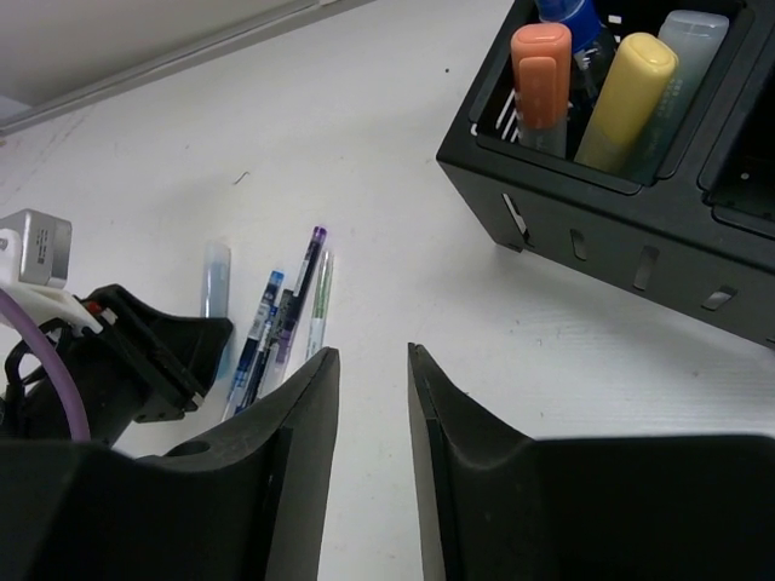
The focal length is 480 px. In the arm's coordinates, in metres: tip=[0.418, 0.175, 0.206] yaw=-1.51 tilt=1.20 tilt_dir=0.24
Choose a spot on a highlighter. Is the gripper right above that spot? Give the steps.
Highlighter: pixel (644, 65)
Where the gripper would land: (498, 395)
Gap right in the image ~ 0.094 m
Gap up in the image ~ 0.105 m
Image right, in the arm's axes = (cos(yaw), sin(yaw)) = (cos(-1.51), sin(-1.51)) = (0.061, -0.998)
Image up, in the arm's axes = (-sin(yaw), cos(yaw)) = (0.998, 0.061)
Move = gap right * image right + gap up * image up = 0.094 * (0.061, -0.998) + 0.105 * (0.998, 0.061) = (0.111, -0.087) m
New position = tip + move = (0.418, 0.175) + (0.111, -0.087) = (0.529, 0.088) m
Distance to move = sqrt(0.111**2 + (-0.087)**2) = 0.141 m
Lined up (within 0.02 m)? 0.141 >= 0.02, so no
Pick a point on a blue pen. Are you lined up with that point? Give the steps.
Blue pen: pixel (275, 279)
Where the gripper would land: (498, 395)
Gap right in the image ~ -0.169 m
Gap up in the image ~ 0.098 m
Image right, in the arm's axes = (cos(yaw), sin(yaw)) = (cos(-1.51), sin(-1.51)) = (0.061, -0.998)
Image up, in the arm's axes = (-sin(yaw), cos(yaw)) = (0.998, 0.061)
Move = gap right * image right + gap up * image up = -0.169 * (0.061, -0.998) + 0.098 * (0.998, 0.061) = (0.087, 0.175) m
New position = tip + move = (0.418, 0.175) + (0.087, 0.175) = (0.505, 0.350) m
Distance to move = sqrt(0.087**2 + 0.175**2) = 0.195 m
Lined up (within 0.02 m)? 0.195 >= 0.02, so no
